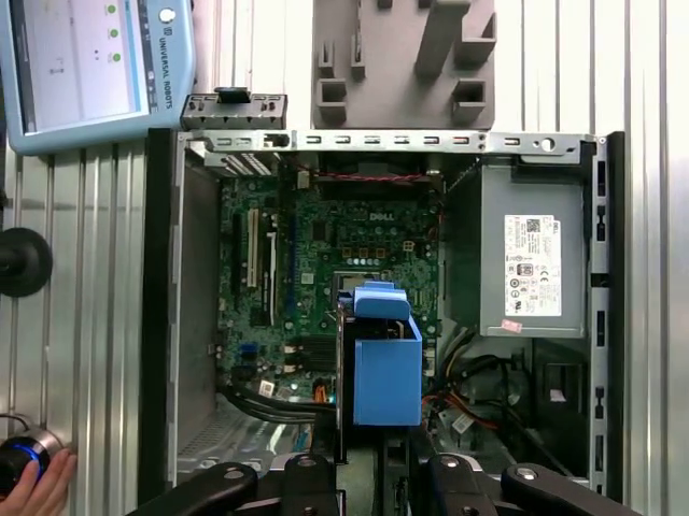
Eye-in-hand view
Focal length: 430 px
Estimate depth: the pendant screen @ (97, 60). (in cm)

48.0 centimetres.

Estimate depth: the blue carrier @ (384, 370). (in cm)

12.3 centimetres.

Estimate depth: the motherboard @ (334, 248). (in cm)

47.2 centimetres.

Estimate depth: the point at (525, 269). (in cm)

32.5 centimetres.

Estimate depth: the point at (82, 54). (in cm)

48.3 centimetres.

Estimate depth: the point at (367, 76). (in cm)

48.5 centimetres.

